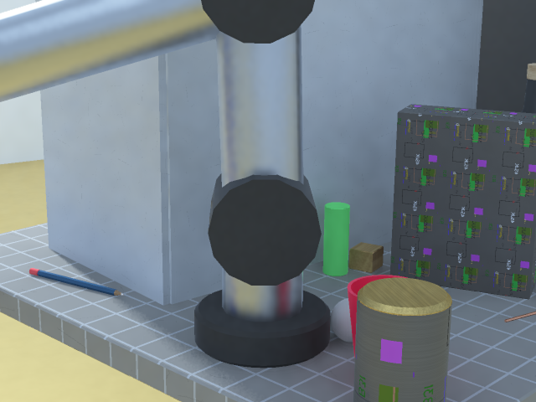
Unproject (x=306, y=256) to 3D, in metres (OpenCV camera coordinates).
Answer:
(0.035, 0.050, 0.843)

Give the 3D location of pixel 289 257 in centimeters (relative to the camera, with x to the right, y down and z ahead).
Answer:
(1.9, 5.0, 84.3)

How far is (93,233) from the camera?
1.097 m

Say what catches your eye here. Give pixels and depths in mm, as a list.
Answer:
- block (366, 257): 1110 mm
- cylinder (336, 239): 1087 mm

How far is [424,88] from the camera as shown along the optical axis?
1.210 m

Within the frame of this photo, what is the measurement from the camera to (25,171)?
14.828 ft

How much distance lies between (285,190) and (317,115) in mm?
286

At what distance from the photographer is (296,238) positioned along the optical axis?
0.838 m

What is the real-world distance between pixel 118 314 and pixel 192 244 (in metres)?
0.107

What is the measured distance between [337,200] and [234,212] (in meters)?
0.337

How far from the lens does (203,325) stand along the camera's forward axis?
2.880 ft

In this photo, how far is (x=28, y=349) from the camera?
2563 millimetres

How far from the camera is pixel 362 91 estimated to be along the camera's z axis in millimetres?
1135

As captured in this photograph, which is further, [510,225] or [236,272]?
[510,225]

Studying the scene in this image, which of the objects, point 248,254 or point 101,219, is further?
point 101,219

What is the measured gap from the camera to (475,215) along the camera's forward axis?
1035mm

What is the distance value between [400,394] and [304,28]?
475 millimetres

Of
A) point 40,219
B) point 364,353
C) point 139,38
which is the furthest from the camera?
point 40,219
